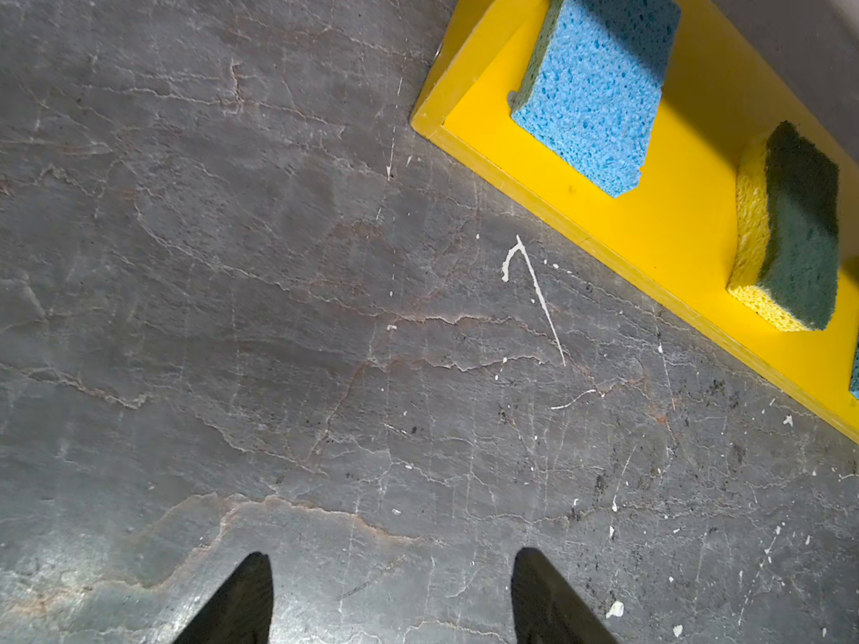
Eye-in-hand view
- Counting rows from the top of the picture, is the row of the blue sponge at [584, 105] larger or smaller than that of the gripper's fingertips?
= Smaller
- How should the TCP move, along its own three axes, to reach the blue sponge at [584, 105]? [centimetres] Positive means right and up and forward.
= 9.9, 9.8, 17.2
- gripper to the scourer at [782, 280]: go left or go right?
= right
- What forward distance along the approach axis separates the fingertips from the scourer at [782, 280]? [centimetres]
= 17.0
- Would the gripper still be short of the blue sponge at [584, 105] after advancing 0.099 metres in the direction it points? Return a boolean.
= True
